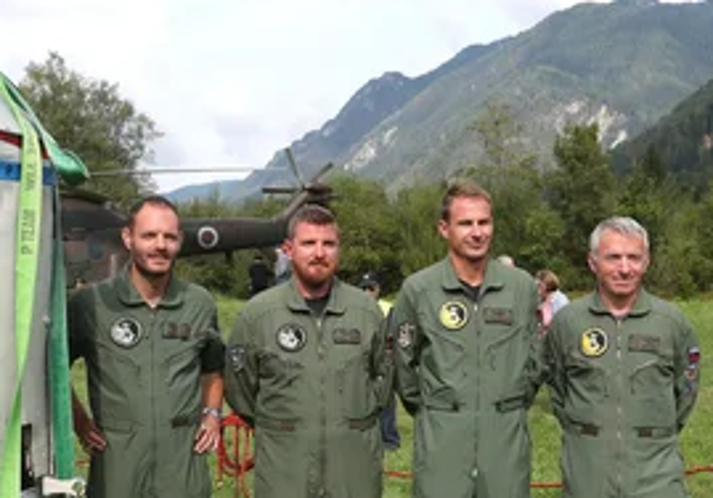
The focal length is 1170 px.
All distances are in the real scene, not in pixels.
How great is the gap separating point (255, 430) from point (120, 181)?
61743 mm

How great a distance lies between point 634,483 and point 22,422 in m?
2.57

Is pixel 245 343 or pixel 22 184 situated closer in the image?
pixel 22 184

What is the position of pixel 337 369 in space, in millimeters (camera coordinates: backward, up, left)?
(-4980, -515, 84)

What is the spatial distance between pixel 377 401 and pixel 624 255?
3.93 ft

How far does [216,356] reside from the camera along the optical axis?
511 centimetres

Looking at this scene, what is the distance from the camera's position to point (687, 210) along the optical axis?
6191 centimetres

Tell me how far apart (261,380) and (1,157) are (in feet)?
5.48

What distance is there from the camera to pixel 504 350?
506 cm

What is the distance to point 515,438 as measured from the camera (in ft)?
16.5

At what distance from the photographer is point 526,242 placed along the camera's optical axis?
57.6 metres

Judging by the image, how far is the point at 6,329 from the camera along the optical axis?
3.91 meters

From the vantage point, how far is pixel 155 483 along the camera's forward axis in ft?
15.6

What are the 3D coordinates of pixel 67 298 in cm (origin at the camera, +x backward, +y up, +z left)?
(-479, -20, 121)

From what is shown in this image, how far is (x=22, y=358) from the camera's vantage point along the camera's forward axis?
392 centimetres

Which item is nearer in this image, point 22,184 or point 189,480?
point 22,184

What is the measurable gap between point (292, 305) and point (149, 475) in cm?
96

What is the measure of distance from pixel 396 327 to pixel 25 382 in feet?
5.88

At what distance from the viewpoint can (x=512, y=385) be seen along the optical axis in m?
5.05

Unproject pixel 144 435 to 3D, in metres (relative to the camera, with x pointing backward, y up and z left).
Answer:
(-4.73, -0.77, 0.87)
